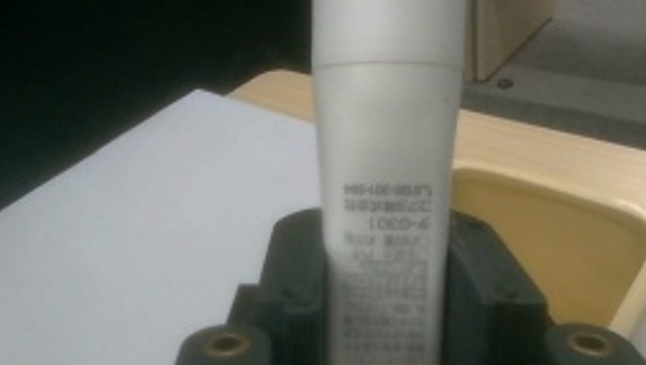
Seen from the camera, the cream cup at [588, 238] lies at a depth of one hundred eighty-two millimetres.
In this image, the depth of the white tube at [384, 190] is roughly eighty-six millimetres.
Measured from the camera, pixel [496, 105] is one thousand seven hundred fifty-four millimetres away.
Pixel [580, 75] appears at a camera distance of one thousand eight hundred fifteen millimetres.
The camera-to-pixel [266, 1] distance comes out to one thousand one hundred seventy-eight millimetres.
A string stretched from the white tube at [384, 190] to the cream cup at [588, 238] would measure one hundred twenty-five millimetres.
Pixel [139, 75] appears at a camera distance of nine hundred sixty-two millimetres.
